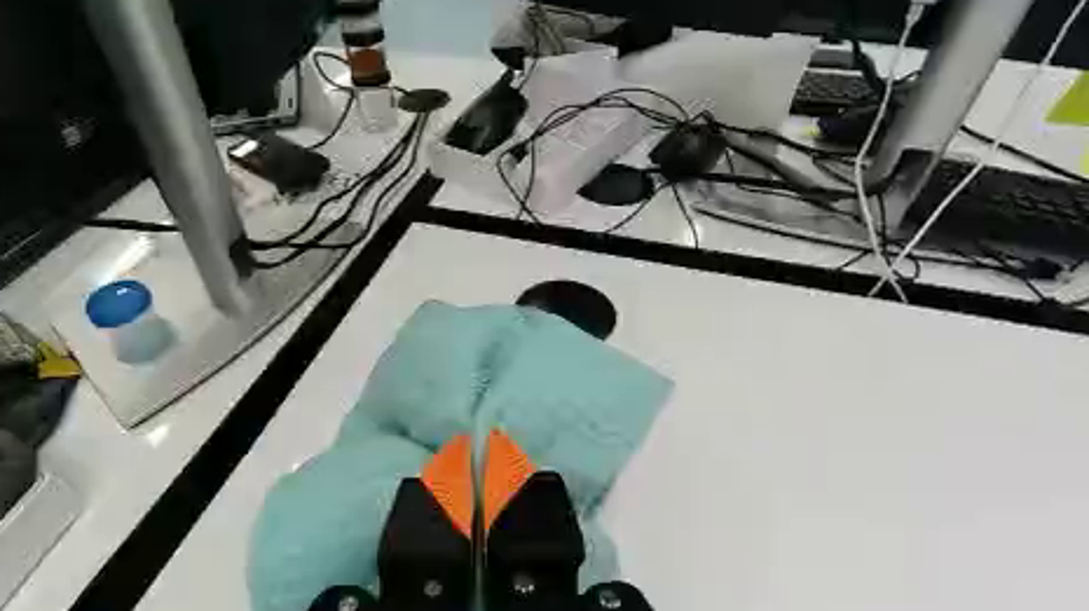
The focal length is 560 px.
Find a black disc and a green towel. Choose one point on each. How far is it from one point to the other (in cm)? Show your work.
Black disc: at (570, 300), depth ≈ 48.9 cm
Green towel: at (460, 371), depth ≈ 21.1 cm
Difference across the image ≈ 10.6 cm
Depth difference = 48.9 - 21.1 = 27.8 cm
Straight-line distance = √(difference across the image² + depth difference²) = √(10.6² + 27.8²) = 29.8 cm
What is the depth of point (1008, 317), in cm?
46.4
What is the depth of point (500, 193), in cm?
58.6
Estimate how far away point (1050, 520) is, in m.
0.34
